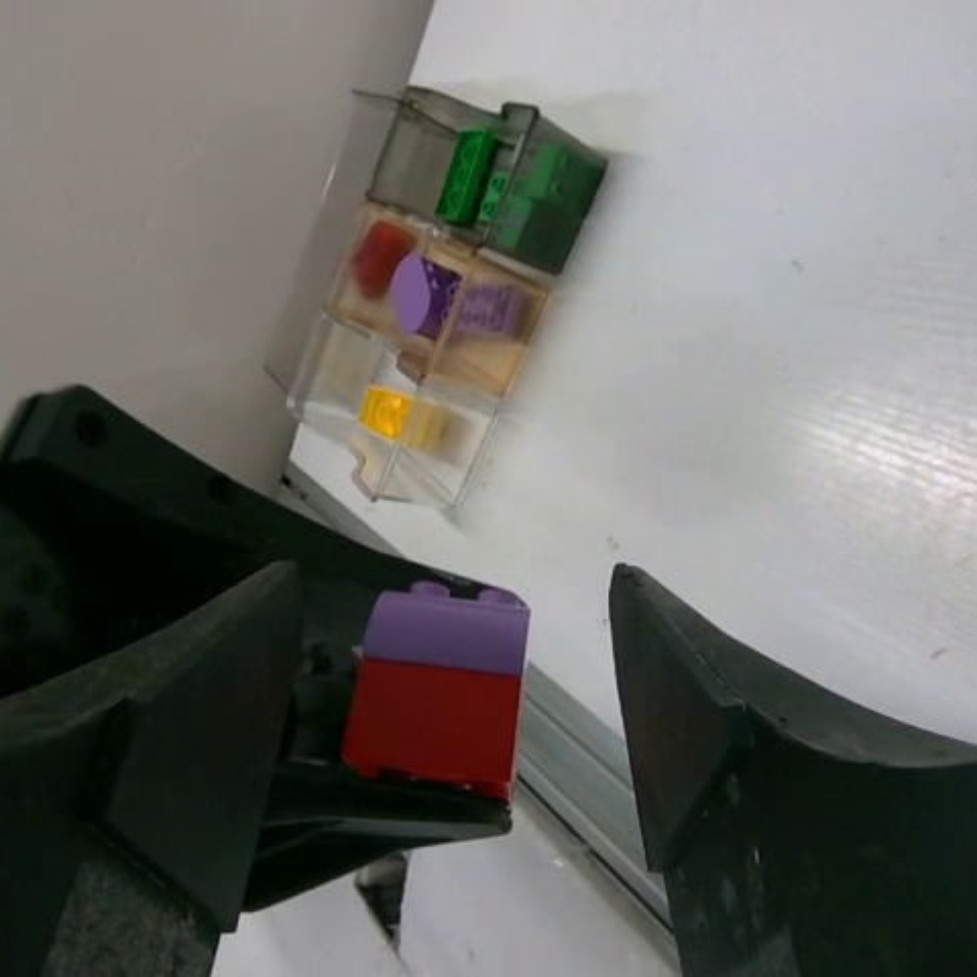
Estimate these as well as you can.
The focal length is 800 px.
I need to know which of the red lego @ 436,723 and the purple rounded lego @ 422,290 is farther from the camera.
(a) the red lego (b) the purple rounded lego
b

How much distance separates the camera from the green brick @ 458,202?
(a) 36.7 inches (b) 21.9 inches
b

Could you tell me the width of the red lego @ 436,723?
0.9 inches

